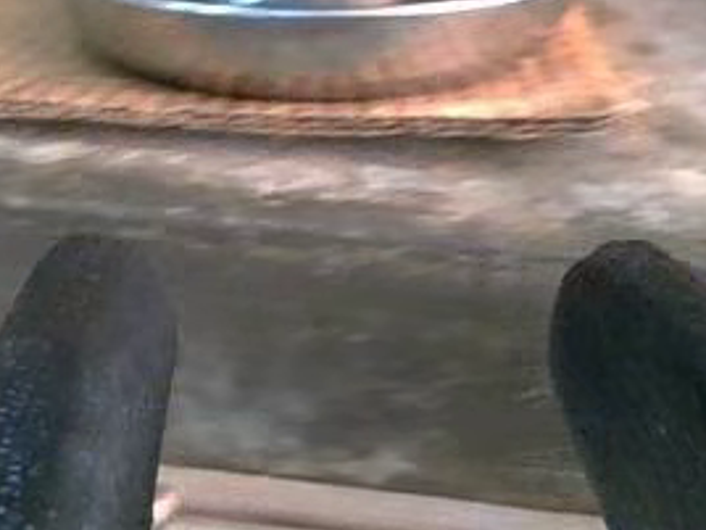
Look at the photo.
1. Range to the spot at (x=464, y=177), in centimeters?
25.5 centimeters
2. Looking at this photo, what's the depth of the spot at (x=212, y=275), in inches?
9.5 inches
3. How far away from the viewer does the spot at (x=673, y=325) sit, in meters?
0.086 meters
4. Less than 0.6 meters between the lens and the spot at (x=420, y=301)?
yes
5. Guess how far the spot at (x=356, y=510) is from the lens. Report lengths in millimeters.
278 millimeters
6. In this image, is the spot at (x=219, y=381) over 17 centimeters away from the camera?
yes
